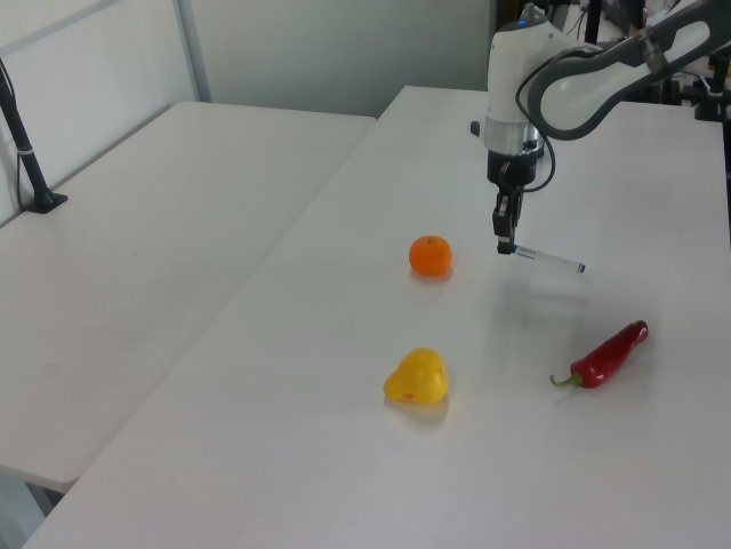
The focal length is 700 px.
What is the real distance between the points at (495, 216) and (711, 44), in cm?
37.0
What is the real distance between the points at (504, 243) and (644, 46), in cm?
38.4
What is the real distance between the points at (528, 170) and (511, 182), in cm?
3.0
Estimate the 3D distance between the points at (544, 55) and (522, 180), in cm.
18.4
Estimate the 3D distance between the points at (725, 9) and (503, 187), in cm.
37.4
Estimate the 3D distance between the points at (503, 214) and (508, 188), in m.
0.04
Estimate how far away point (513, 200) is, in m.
1.07
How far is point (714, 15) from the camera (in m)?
0.80
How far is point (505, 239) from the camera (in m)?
1.13
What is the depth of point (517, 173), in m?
1.05
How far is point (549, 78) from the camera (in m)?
0.88
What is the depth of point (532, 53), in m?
0.95
